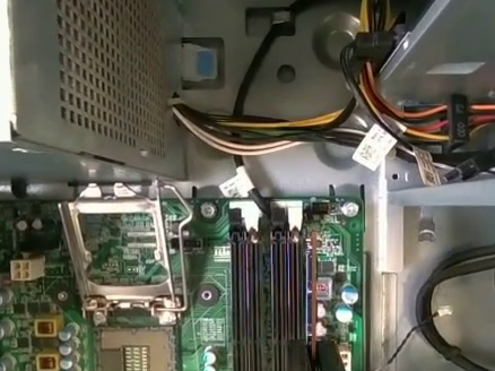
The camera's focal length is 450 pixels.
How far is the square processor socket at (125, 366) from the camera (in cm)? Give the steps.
Physical size ≈ 3.9 cm
Edges: (98, 366), (174, 366)
Size in the image = 174 - 98 = 76 px
Depth = focal length · physical size / size in the image = 450 · 3.9 / 76 = 23.1 cm
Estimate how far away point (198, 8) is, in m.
0.230
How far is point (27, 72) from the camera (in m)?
0.087
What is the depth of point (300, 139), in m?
0.226
